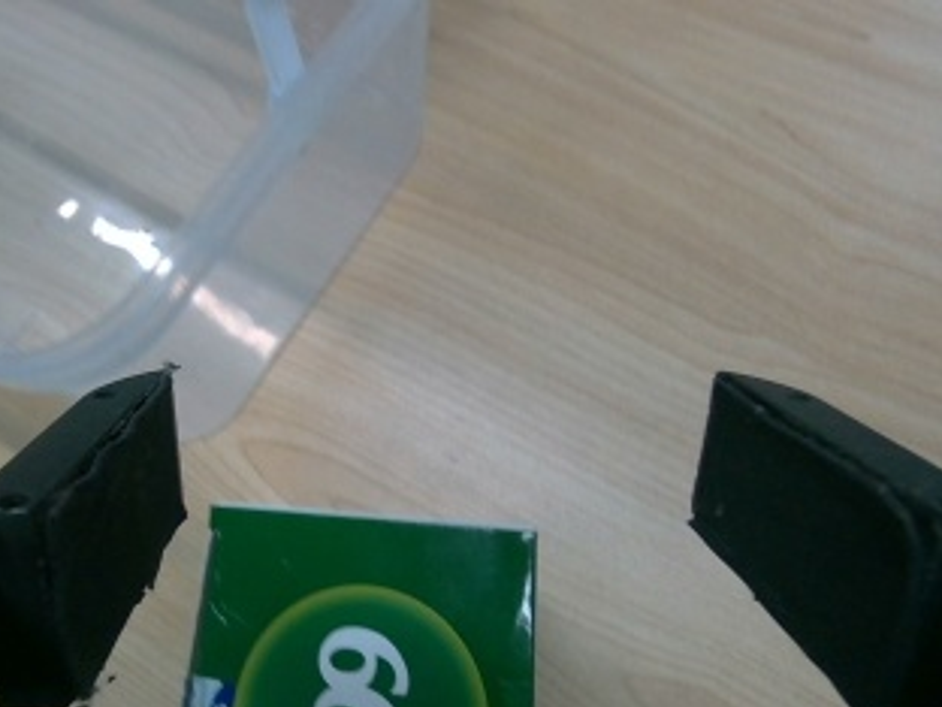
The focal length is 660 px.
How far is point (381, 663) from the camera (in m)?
0.14
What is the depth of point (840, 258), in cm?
24.7
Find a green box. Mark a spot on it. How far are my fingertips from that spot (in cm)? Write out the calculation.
Where the fingertips would meet: at (431, 400), depth: about 11.2 cm
Green box: at (369, 611), depth: about 14.2 cm
Ahead = object depth - fingertip depth = 14.2 - 11.2 = 3.0 cm
Right of the fingertips: about -1.1 cm
Down from the fingertips: about 4.8 cm
Total distance = sqrt(ahead^2 + right^2 + down^2) = sqrt(3.0^2 + (-1.1)^2 + 4.8^2) = 5.8 cm
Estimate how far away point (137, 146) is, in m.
0.28
